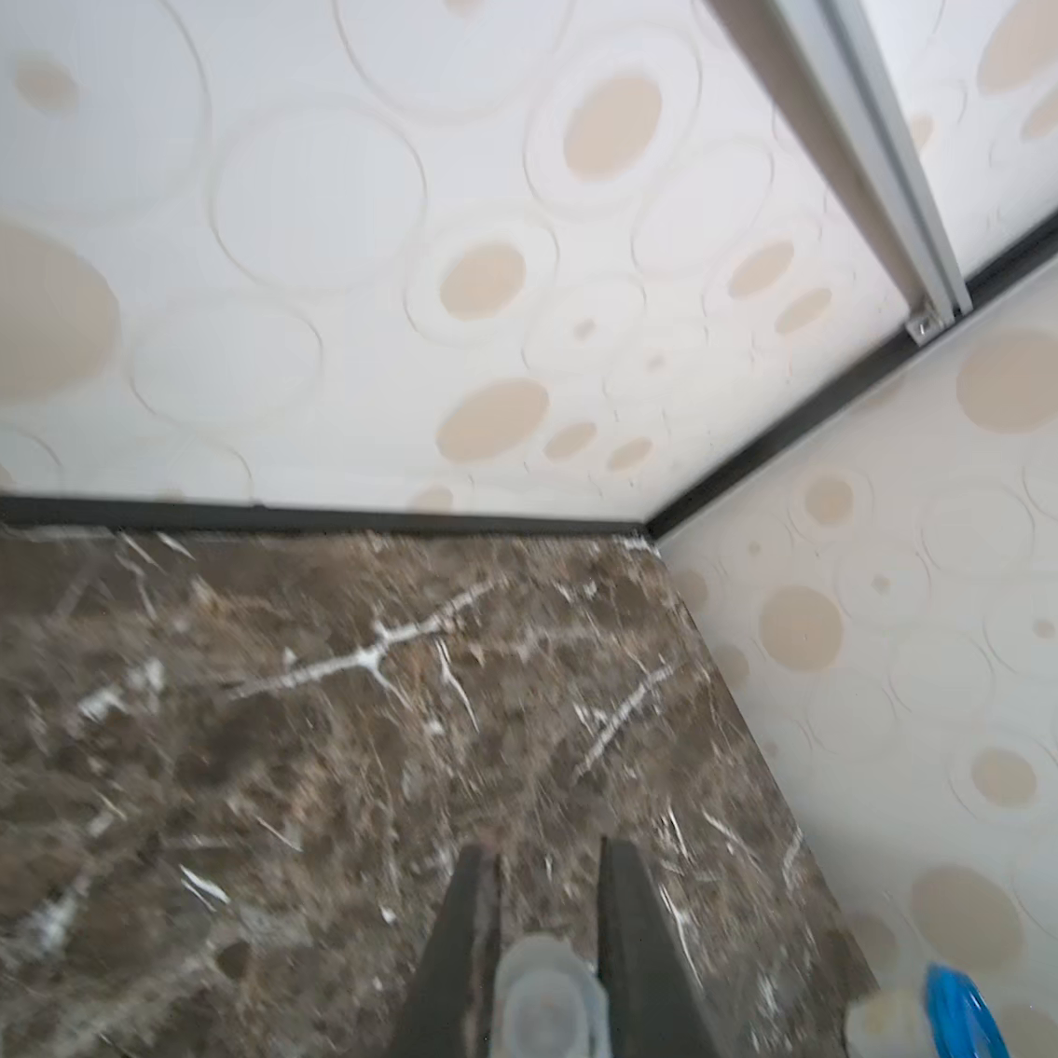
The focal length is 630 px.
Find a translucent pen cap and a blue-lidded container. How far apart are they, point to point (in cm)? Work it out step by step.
Translucent pen cap: pixel (546, 1005), depth ~ 6.4 cm
Blue-lidded container: pixel (956, 1023), depth ~ 53.2 cm
Difference in the image plane ~ 50.0 cm
Depth difference = 53.2 - 6.4 = 46.8 cm
Distance = sqrt(difference in the image plane**2 + depth difference**2) = sqrt(50.0**2 + 46.8**2) = 68.5 cm
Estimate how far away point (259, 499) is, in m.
0.466
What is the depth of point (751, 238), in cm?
47.3
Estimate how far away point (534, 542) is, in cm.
66.0
